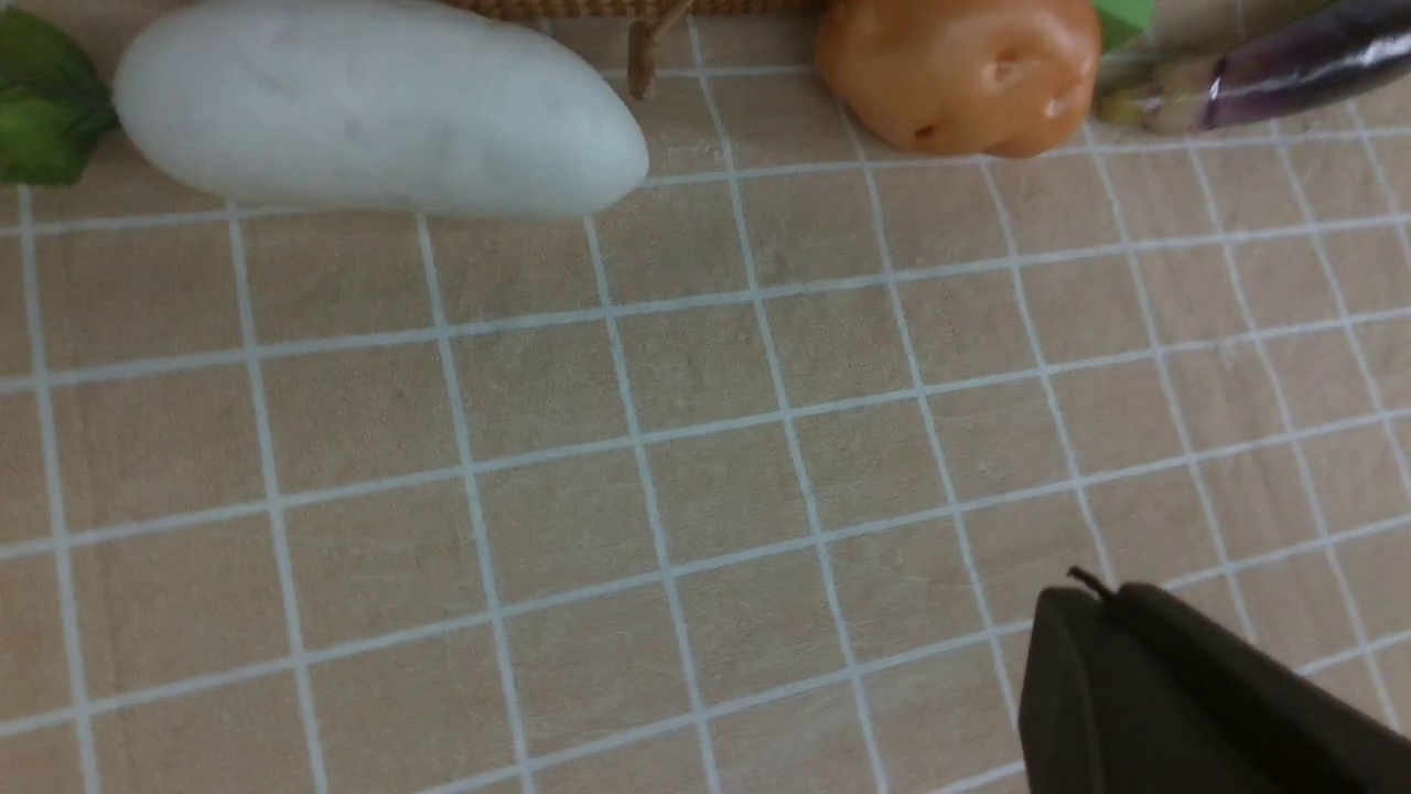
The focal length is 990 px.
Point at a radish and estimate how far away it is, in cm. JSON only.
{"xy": [376, 111], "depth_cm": 23.5}
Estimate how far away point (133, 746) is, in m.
0.232
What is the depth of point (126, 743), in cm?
23.1
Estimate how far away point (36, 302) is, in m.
0.250
